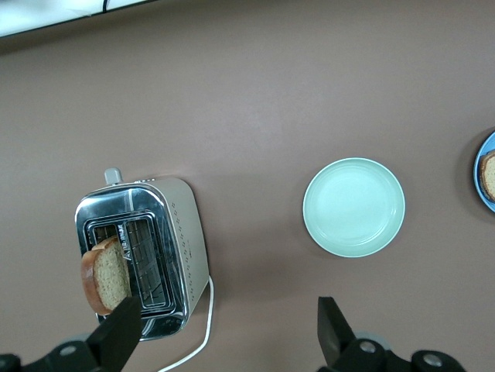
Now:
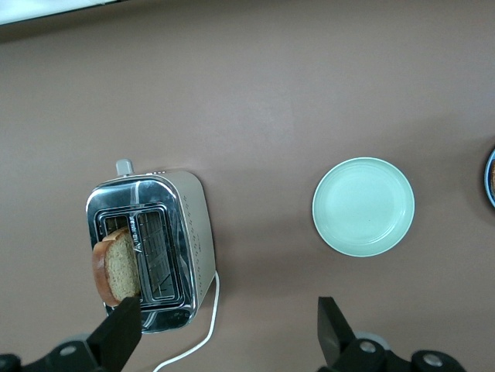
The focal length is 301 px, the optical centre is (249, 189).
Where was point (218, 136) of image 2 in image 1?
[207, 141]
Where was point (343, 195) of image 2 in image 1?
[333, 196]
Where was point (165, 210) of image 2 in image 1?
[153, 217]
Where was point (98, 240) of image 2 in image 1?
[88, 249]
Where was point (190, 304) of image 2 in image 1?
[181, 310]
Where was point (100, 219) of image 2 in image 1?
[89, 229]
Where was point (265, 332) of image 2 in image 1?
[261, 335]
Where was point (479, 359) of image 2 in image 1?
[475, 356]
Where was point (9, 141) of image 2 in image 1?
[0, 153]
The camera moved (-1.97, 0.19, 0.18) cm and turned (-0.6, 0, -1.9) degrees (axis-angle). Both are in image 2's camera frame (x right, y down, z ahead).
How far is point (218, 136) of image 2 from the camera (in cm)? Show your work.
In image 1: (207, 141)
Lens distortion: small
With the camera's turn undone = (207, 141) rotated by (0.6, 0, 1.9) degrees = (209, 136)
Shift in x = 209 - 218 = -9 px, too small to triangulate
Depth by eye ≈ 61.2 cm
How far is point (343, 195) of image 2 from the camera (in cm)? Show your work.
In image 1: (333, 196)
Lens distortion: small
With the camera's turn undone = (333, 196) rotated by (0.6, 0, 1.9) degrees = (333, 196)
Shift in x = 333 - 343 = -10 px
Pixels from centre = 333 - 249 = 84 px
Depth = (focal length * move right - pixels from centre * move ahead) / shift = (301 * (-1.97) - 84 * 0.18) / (-10) = (-592.97 - 15.12) / (-10) = -608.09 / (-10) = 60.8 cm
